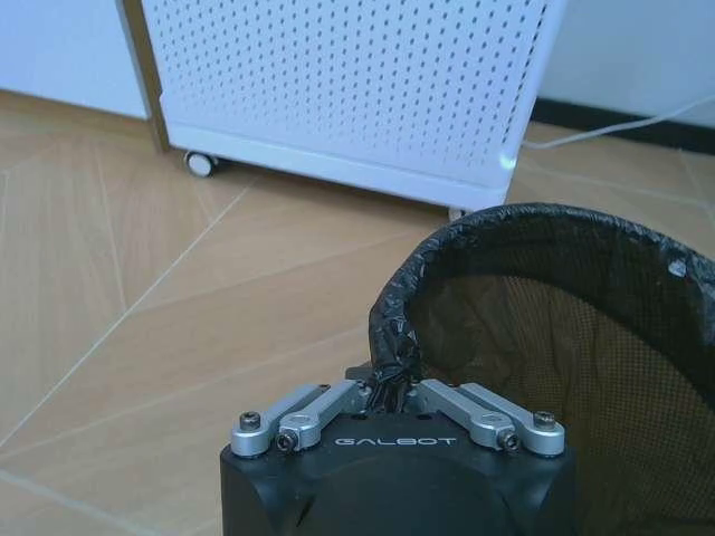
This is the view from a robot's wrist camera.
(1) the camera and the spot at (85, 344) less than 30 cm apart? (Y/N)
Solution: N
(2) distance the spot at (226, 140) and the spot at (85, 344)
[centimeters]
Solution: around 37.1 cm
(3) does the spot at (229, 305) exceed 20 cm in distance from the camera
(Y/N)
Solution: Y
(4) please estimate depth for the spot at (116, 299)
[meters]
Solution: around 0.556 m
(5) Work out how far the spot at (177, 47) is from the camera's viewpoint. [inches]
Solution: around 24.6 in
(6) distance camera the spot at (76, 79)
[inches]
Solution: around 29.3 in
